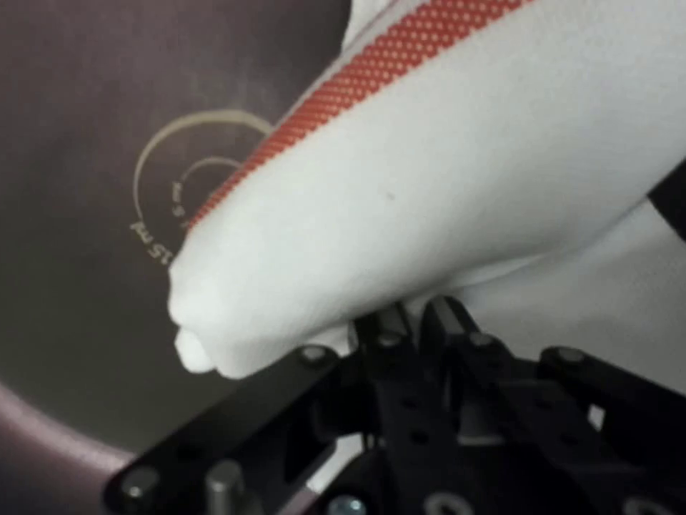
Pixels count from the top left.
(1) Along the viewing direction, how far away is point (x=85, y=266) in cm? A rough figure will do. Leave out the unit.
Solution: 18
(2) What distance separates point (x=547, y=335) from the camera in cm? A rough figure will do. Leave out the unit.
Solution: 17
(3) Point (x=271, y=390) or point (x=5, y=408), farther from camera?
Solution: point (x=5, y=408)
(4) I'd like the distance from the camera to point (x=125, y=447). Give it in cm. A rough figure will do. Leave out the unit.
Solution: 21
(5) How much further from the camera does point (x=94, y=277) appear to be than point (x=425, y=422) in cm? A rough figure will do. Leave out the unit.
Solution: 9
(6) Not the pixel distance, the real one: how far is point (x=547, y=335) from point (x=94, y=277) in cm? A rough figure will do. Leave out the unit.
Solution: 15
